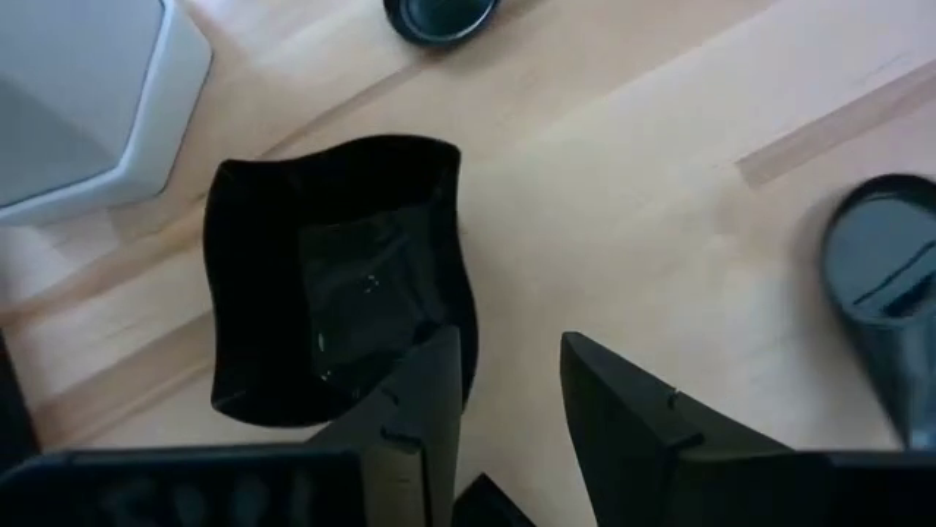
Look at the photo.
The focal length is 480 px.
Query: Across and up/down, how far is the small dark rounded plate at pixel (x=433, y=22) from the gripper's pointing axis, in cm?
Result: The gripper should go 2.5 centimetres left and 8.2 centimetres up.
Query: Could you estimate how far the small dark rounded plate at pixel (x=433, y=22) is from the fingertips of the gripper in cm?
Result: The gap is 13.3 centimetres.
